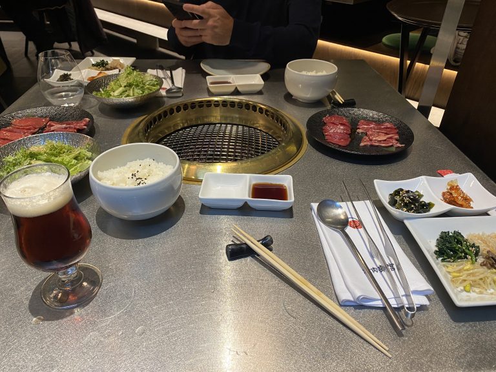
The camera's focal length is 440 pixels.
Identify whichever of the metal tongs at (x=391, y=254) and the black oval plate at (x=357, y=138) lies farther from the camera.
The black oval plate
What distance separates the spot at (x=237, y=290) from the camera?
~0.454 metres
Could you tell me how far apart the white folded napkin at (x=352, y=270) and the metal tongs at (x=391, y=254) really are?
~0.050 metres
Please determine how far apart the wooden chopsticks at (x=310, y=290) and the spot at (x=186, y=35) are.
~0.666 metres
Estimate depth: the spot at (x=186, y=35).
~0.919 metres
